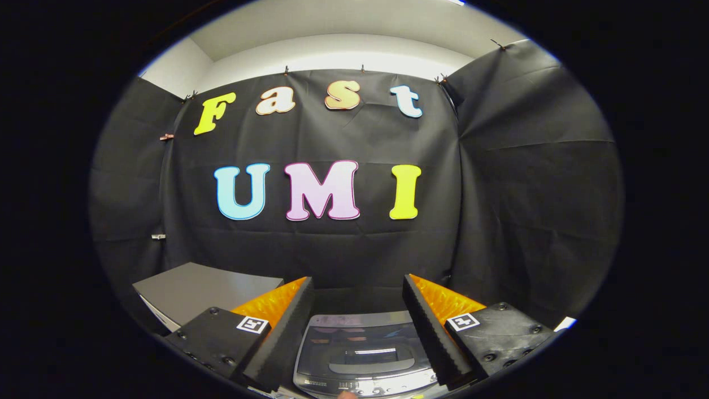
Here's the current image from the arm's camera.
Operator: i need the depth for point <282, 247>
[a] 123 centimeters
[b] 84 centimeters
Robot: b
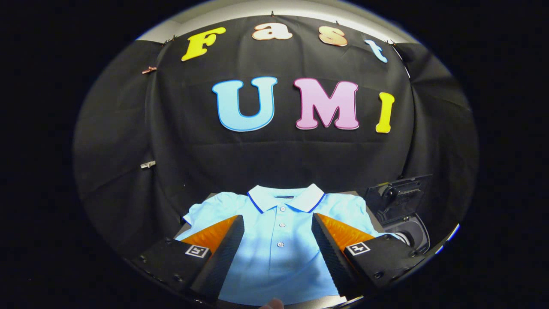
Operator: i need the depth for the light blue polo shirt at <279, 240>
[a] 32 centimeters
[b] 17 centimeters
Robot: b
